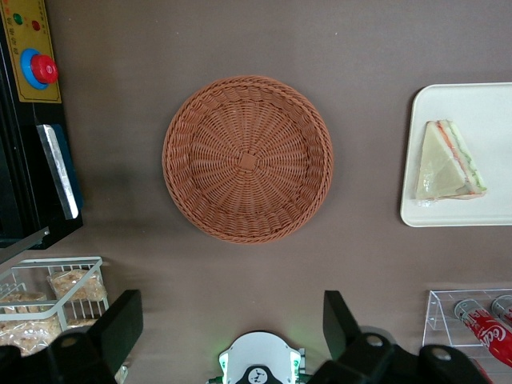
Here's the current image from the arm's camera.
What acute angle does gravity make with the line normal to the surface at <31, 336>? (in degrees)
6 degrees
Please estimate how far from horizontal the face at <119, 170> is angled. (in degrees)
0 degrees
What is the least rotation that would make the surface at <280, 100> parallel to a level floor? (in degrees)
62 degrees
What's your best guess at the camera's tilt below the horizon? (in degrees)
73 degrees
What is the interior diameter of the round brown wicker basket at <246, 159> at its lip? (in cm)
27 cm
